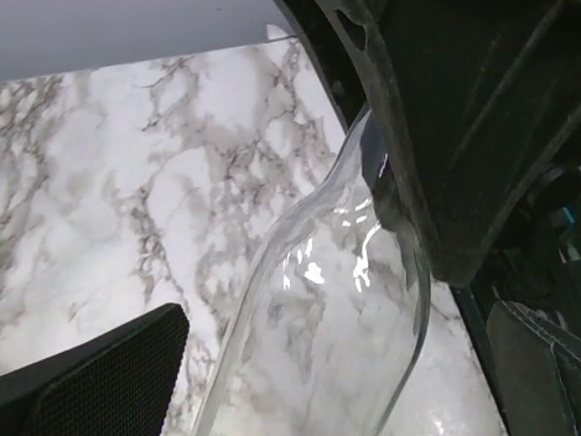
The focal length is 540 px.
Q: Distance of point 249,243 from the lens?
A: approximately 40.3 cm
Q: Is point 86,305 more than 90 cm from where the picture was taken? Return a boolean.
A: false
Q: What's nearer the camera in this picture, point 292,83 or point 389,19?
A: point 389,19
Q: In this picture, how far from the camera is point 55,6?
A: approximately 53.3 cm
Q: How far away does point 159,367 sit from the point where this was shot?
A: approximately 13.2 cm
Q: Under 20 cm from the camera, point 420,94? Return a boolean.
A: true
